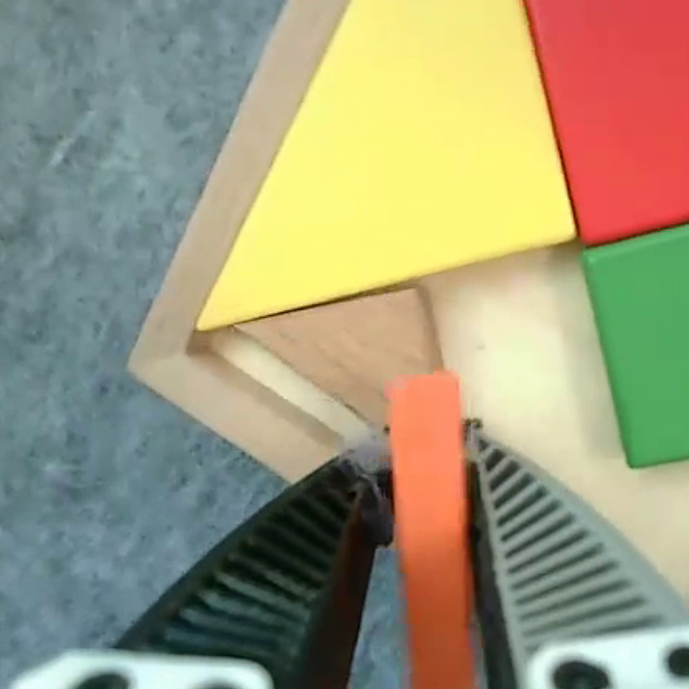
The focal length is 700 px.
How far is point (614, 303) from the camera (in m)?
0.105
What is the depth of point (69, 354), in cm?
14.0
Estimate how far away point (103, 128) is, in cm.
13.0
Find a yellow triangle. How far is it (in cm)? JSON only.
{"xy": [418, 166], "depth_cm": 10.9}
